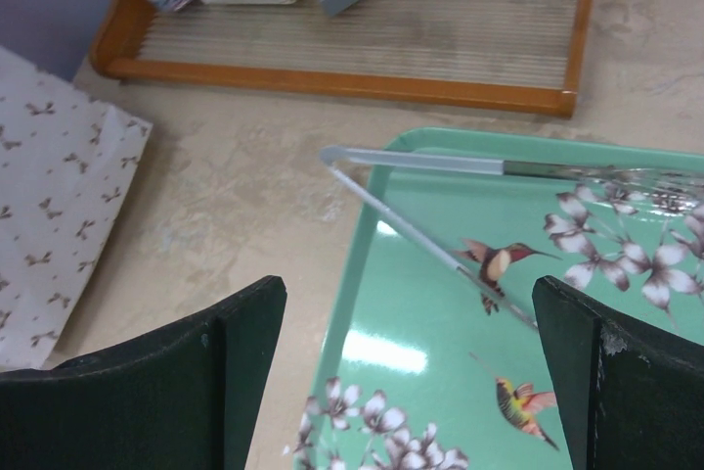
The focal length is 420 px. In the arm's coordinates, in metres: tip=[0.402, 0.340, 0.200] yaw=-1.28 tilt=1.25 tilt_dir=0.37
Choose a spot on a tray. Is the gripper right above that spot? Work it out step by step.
Tray: pixel (461, 53)
Spot straight below the gripper: (467, 341)
Offset right in the image ≈ 0.008 m
Offset up in the image ≈ 0.260 m
Image right, in the arm's axes = (cos(yaw), sin(yaw)) = (cos(-1.28), sin(-1.28)) = (0.287, -0.958)
Image up, in the arm's axes = (-sin(yaw), cos(yaw)) = (0.958, 0.287)
Move = offset right × image right + offset up × image up = 0.008 × (0.287, -0.958) + 0.260 × (0.958, 0.287) = (0.251, 0.067) m
New position = tip + move = (0.402, 0.340) + (0.251, 0.067) = (0.653, 0.407) m
Length of the move = √(0.251² + 0.067²) = 0.260 m
Lined up (within 0.02 m)? 0.260 ≥ 0.02, so no
